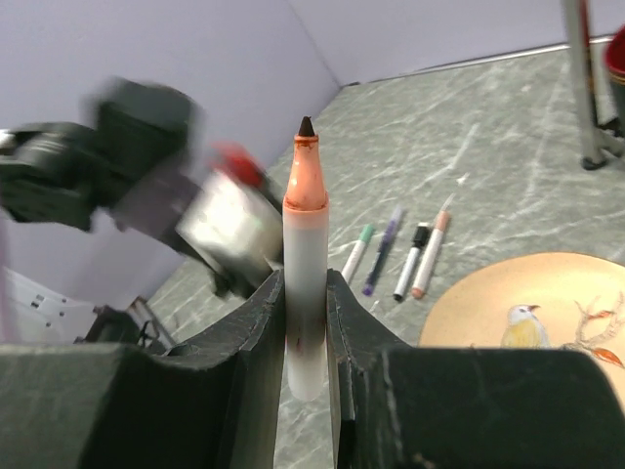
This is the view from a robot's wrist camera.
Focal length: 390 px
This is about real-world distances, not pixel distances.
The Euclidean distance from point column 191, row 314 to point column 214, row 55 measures 55 centimeters.
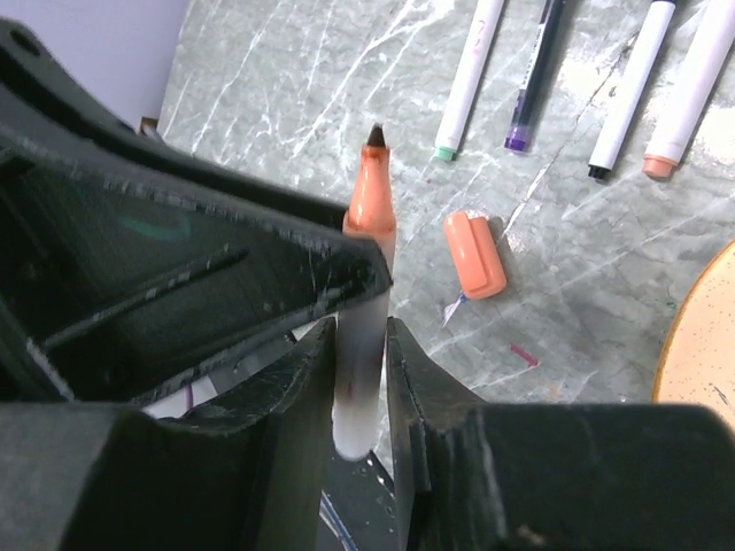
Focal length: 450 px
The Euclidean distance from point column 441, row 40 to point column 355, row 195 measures 20 centimeters.
